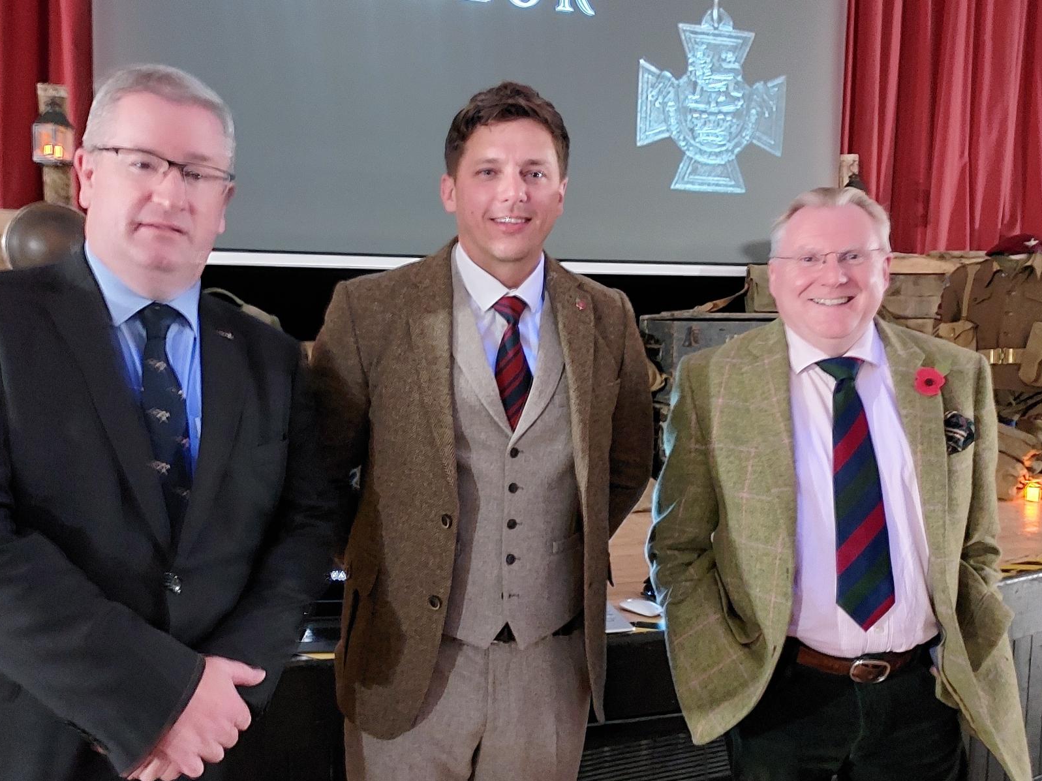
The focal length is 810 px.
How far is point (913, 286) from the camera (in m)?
4.57
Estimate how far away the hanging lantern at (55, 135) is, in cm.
286.5
